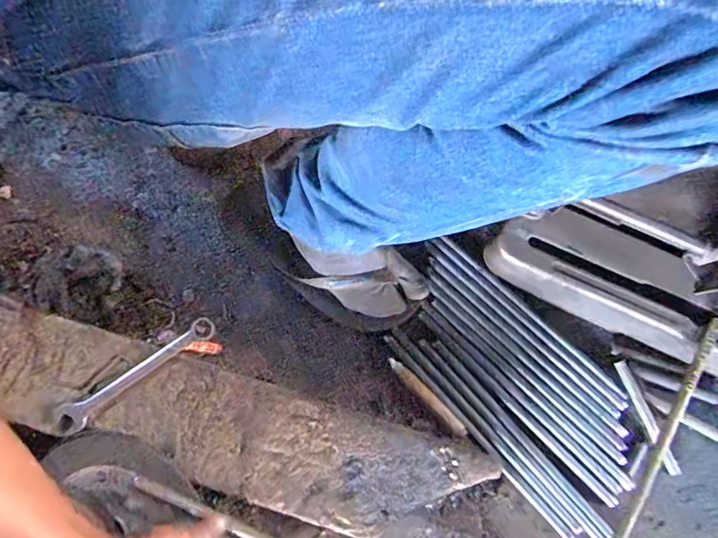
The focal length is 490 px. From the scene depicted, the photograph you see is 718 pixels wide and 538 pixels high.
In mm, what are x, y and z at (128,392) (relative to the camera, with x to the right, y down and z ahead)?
(-256, 137, 541)

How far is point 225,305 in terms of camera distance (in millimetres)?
624

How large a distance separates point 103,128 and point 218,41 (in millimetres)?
529

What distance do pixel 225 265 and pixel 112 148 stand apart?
0.230 meters

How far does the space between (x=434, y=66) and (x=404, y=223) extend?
6.48 inches

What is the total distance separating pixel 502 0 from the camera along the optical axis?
156 mm

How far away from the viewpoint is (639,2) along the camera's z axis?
0.477 ft

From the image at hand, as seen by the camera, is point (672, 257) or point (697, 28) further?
point (672, 257)

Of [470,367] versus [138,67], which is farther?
[470,367]

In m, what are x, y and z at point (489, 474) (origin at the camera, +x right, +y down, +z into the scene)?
(0.144, 0.227, 0.537)

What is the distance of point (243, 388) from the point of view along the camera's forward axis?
54.3 cm

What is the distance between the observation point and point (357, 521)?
520 mm

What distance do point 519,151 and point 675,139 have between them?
0.179 feet

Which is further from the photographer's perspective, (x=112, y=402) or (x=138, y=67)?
(x=112, y=402)

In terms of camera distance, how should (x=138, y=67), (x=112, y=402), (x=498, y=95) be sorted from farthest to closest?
1. (x=112, y=402)
2. (x=138, y=67)
3. (x=498, y=95)

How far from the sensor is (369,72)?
20.0cm

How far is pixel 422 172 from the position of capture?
10.04 inches

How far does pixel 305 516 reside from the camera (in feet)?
1.709

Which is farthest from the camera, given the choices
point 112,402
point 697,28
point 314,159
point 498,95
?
point 112,402

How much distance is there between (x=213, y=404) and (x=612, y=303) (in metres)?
0.467

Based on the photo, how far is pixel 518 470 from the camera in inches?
22.55

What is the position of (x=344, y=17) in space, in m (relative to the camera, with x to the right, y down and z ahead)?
(-0.006, -0.097, 0.187)

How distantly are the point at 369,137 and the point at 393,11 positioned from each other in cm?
12.1
